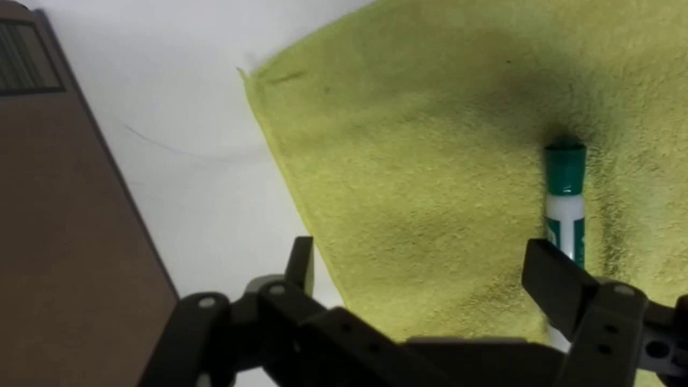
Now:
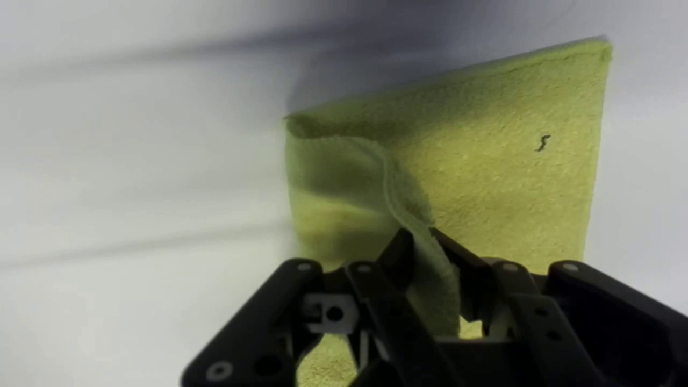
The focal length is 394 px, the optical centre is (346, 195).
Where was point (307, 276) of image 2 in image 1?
on the gripper
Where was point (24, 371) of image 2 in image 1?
[255, 253]
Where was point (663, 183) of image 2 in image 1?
out of view
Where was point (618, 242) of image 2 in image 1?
out of view
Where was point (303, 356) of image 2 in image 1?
on the gripper
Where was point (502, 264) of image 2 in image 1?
on the gripper
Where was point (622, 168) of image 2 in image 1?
out of view
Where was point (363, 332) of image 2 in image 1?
on the gripper
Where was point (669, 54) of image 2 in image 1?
out of view
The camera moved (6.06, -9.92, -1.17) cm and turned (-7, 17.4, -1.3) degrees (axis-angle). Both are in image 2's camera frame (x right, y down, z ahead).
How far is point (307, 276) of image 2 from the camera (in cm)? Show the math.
In image 1: it moves with the camera, so can't triangulate
Depth ≈ 11.8 cm
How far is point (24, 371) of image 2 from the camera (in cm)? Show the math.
In image 1: (255, 253)
Lens distortion: small
With the camera's turn undone = (255, 253) rotated by (7, -17.4, 1.3) degrees = (116, 205)
Disparity in y = 205 - 371 = -166 px
Pixels from centre = 205 - 195 = 10 px
Depth = (focal length * move down - pixels from centre * move ahead) / disparity = (394 * (-9.92) - 10 * (-1.17)) / (-166) = (-3908.48 - (-11.7)) / (-166) = -3896.78 / (-166) = 23.5 cm
